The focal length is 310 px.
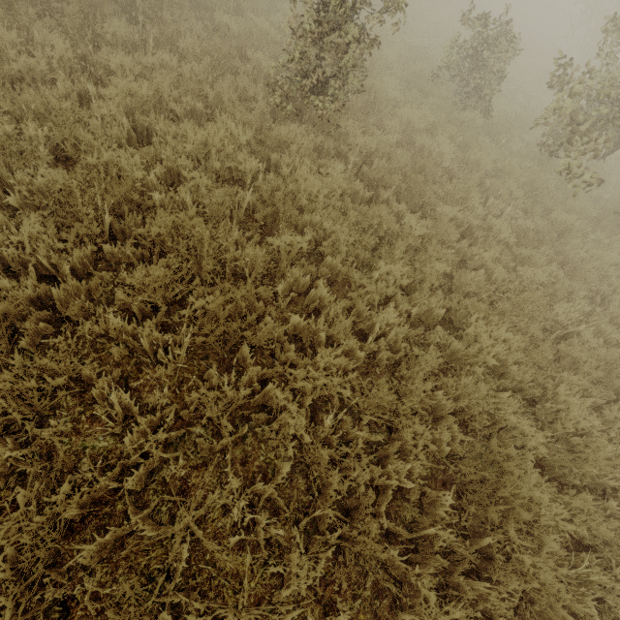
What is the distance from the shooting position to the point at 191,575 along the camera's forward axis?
2211mm

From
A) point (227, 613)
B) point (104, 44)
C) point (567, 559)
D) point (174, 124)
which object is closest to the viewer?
point (227, 613)

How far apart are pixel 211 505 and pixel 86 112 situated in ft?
16.2

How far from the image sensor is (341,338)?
3350 millimetres

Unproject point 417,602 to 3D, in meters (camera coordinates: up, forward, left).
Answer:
(-2.15, 2.28, -0.79)

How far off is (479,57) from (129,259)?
10081 millimetres

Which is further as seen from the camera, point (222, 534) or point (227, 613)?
point (222, 534)

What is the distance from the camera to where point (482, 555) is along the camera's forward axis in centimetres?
280

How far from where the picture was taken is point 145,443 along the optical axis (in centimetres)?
234

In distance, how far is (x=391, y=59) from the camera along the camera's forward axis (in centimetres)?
913

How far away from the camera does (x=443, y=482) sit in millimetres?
3127

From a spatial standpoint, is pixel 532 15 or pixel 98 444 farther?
pixel 532 15

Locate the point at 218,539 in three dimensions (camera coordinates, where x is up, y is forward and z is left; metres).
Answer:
(-1.74, 2.35, 0.69)

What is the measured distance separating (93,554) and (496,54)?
11572mm

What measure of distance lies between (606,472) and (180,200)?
18.9ft

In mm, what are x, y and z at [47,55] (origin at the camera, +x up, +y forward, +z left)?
(3566, 4348, 3675)

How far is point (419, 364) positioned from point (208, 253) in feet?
8.61

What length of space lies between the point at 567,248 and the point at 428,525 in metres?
5.72

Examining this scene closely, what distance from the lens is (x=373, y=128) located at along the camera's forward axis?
621 cm

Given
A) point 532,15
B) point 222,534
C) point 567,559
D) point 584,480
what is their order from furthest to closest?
point 532,15
point 584,480
point 567,559
point 222,534

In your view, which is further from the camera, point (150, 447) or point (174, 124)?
point (174, 124)

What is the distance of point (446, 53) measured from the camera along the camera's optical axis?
826 cm
